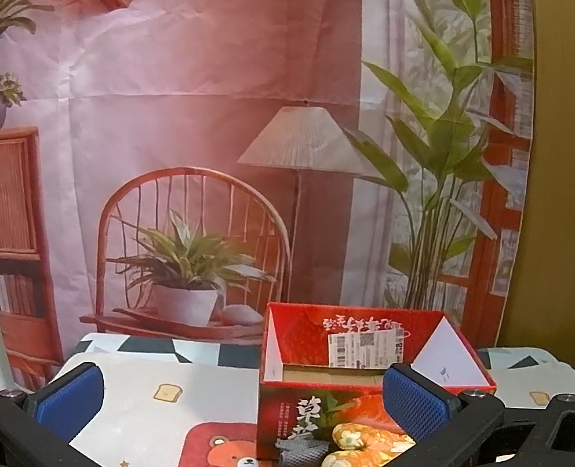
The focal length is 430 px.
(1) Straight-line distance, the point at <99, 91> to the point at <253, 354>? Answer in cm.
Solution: A straight line from the point at <99, 91> to the point at <253, 354> would be 57.4cm long.
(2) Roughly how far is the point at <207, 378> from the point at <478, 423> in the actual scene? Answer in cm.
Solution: Between the point at <207, 378> and the point at <478, 423>, the distance is 63.9cm.
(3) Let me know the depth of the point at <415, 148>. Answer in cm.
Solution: Looking through the camera, the point at <415, 148> is about 77.7cm away.
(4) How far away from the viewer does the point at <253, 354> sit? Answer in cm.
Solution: The distance between the lens and the point at <253, 354> is 75.0cm.
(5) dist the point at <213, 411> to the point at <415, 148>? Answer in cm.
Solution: A string stretched from the point at <213, 411> to the point at <415, 148> would measure 58.0cm.
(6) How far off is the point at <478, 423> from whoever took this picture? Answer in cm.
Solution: From the lens, the point at <478, 423> is about 7.9cm away.
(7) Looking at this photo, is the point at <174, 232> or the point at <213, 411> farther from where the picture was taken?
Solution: Of the point at <174, 232> and the point at <213, 411>, the one farther from the camera is the point at <174, 232>.
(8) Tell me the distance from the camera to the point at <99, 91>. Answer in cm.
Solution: In camera coordinates, the point at <99, 91> has a depth of 73.4cm.
